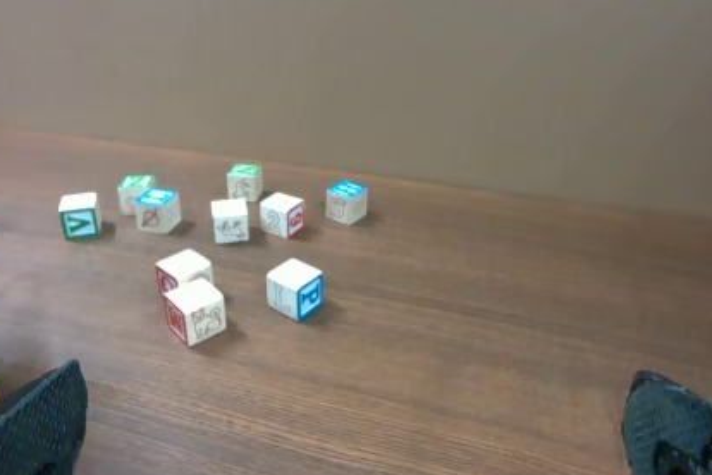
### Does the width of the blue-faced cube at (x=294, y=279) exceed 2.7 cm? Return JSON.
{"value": true}

